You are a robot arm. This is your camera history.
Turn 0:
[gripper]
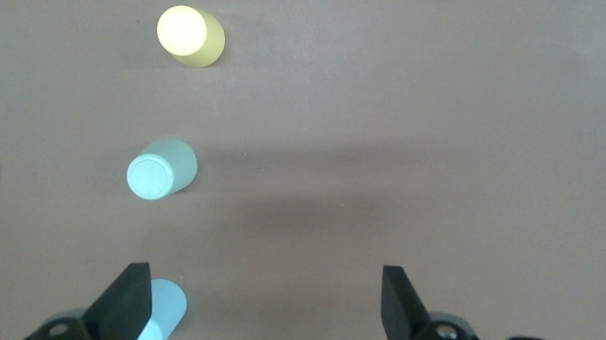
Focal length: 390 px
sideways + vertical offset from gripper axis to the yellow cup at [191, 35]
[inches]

4.2 inches left, then 5.3 inches up.

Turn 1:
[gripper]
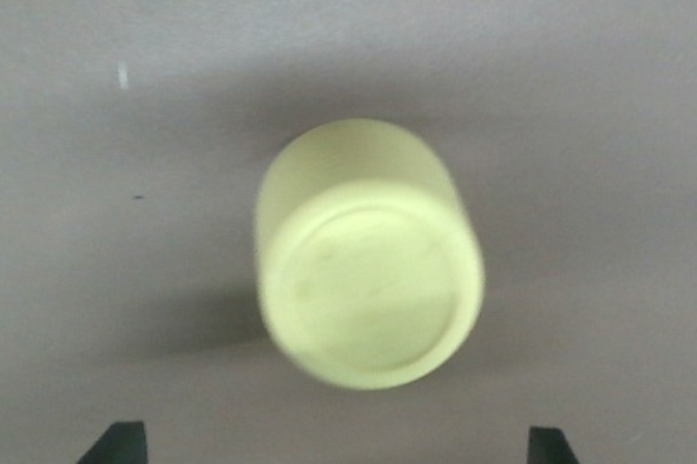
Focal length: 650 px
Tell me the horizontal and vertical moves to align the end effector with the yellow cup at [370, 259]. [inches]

0.3 inches right, then 1.9 inches up.

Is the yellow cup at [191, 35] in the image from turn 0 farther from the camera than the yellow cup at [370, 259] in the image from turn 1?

Yes.

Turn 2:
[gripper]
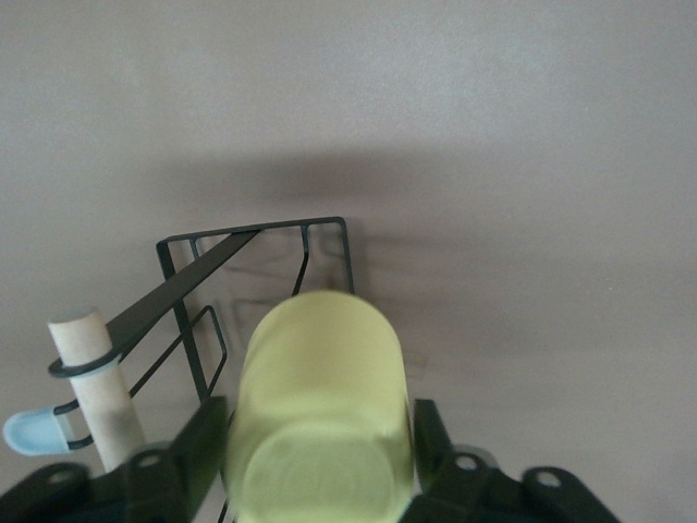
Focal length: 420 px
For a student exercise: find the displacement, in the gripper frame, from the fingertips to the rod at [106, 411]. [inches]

2.5 inches left, then 0.7 inches up, then 1.3 inches back.

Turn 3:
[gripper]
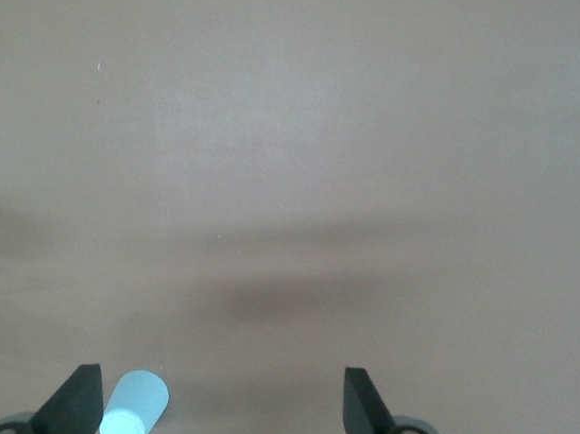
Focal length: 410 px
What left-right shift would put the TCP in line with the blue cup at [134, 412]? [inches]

5.2 inches left.

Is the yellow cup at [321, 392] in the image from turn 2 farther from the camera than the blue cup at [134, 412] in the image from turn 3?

No.

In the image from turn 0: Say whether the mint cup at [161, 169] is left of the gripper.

Yes.

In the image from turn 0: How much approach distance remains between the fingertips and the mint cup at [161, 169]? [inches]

11.7 inches.

